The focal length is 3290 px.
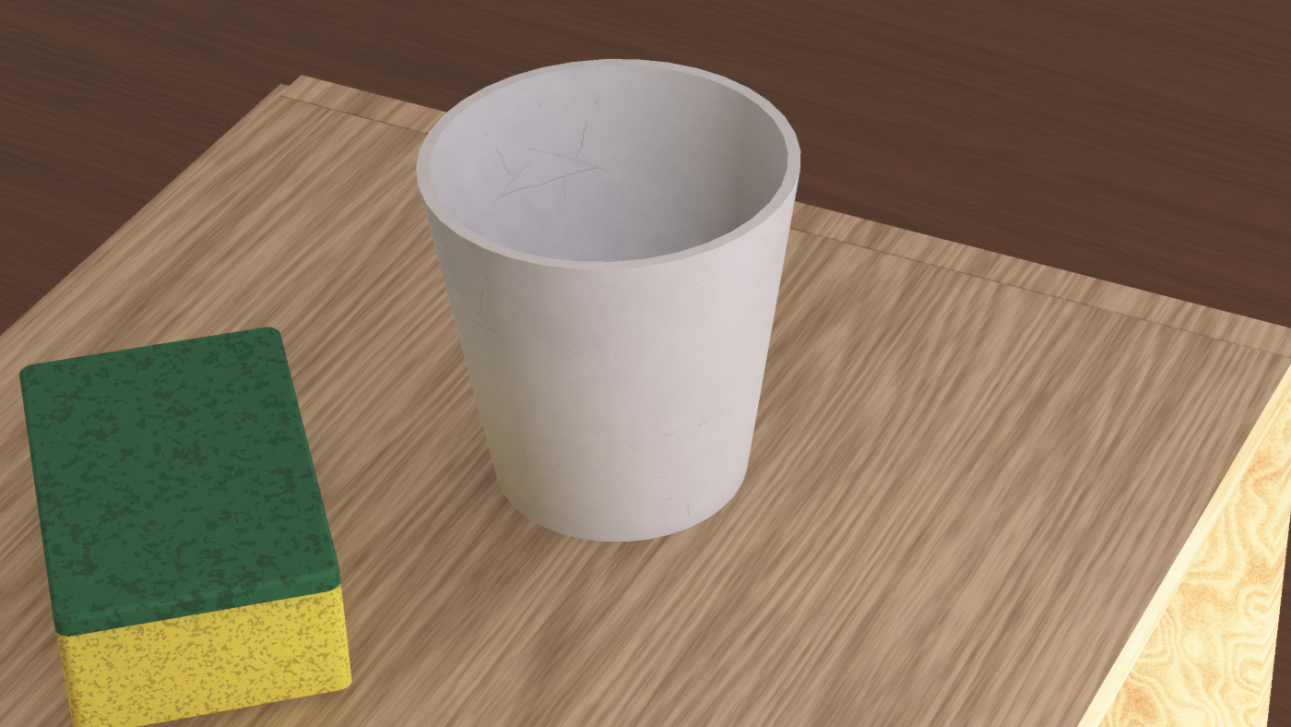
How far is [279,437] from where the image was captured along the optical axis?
77.9 centimetres

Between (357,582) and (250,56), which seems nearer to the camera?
(357,582)

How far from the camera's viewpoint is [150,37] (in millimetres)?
2258

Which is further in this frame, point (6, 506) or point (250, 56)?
point (250, 56)

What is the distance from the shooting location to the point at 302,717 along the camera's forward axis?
75.5cm

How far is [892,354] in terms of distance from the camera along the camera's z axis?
86.0 centimetres

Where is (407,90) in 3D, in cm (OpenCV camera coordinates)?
(-15.9, -18.1, 219.2)

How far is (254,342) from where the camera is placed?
810 millimetres

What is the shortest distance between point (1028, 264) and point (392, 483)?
0.19m

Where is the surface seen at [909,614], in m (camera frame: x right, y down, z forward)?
(0.062, 0.059, 0.777)

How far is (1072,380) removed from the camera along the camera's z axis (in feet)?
2.79

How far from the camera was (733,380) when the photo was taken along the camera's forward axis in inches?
30.73

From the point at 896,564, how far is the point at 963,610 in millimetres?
23

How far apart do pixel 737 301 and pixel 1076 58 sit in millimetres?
1475

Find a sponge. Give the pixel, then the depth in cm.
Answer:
(183,530), 75.2 cm

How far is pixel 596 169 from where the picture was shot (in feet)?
2.69

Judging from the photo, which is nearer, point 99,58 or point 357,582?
point 357,582

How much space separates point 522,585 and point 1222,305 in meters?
1.24
